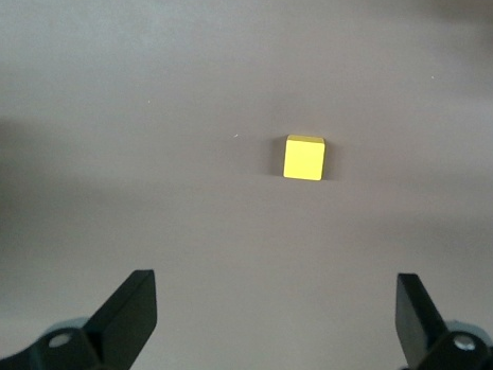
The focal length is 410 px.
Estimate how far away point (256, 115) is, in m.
0.58
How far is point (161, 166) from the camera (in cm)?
59.0
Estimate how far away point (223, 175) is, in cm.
59.0
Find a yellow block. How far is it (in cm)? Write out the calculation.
Location: (305, 151)
Edges: (302, 178), (306, 137)
Size in the image = √((306 - 302)² + (178 - 137)²) = 41 px
Physical size ≈ 5.4 cm
Distance = focal length · physical size / size in the image = 410 · 5.4 / 41 = 54.0 cm
